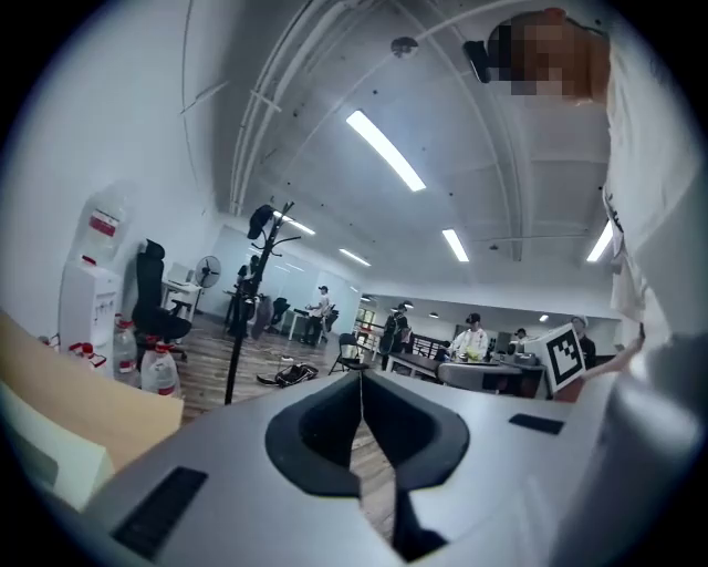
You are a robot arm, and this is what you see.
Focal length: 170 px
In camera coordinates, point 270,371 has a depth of 79.9 in.
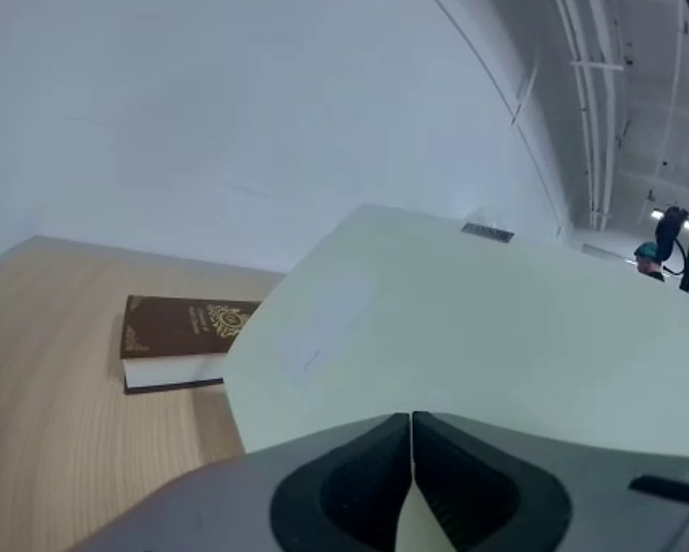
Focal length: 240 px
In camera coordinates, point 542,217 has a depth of 85.2 in.
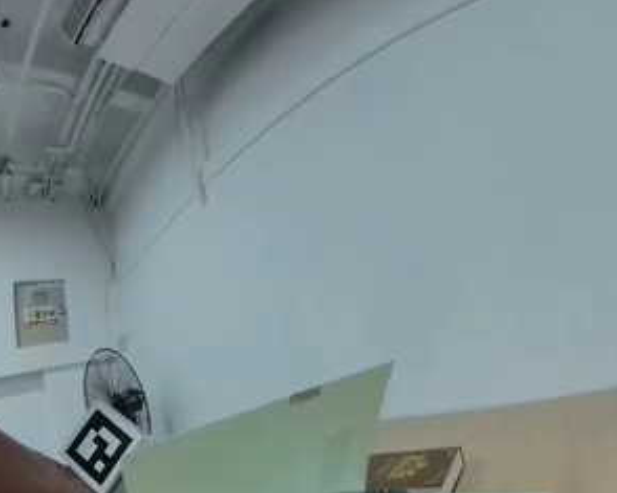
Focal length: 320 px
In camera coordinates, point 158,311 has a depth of 89.4 in.
